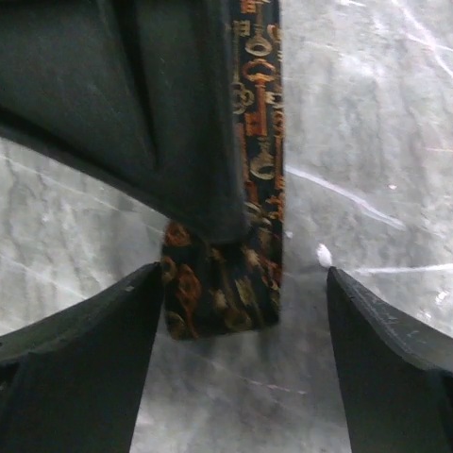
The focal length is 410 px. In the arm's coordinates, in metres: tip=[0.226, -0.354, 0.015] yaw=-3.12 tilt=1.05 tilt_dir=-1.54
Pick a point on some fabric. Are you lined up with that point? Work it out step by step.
Fabric: at (222, 278)
Where the gripper would land if it went straight down: (244, 276)
Error right in the picture ≈ -0.006 m
Error up in the picture ≈ -0.002 m
Picture right, in the arm's axes = (cos(yaw), sin(yaw)) = (cos(-3.12), sin(-3.12)) = (-1.000, -0.022)
Picture up, in the arm's axes = (-sin(yaw), cos(yaw)) = (0.022, -1.000)
Move = error right · picture right + error up · picture up = -0.006 · (-1.000, -0.022) + (-0.002) · (0.022, -1.000) = (0.006, 0.002) m
Target = tip + move = (0.226, -0.354) + (0.006, 0.002) = (0.232, -0.352) m
Distance to move = √(0.006² + 0.002²) = 0.006 m
Lined up (within 0.02 m)? 0.006 < 0.02, so yes
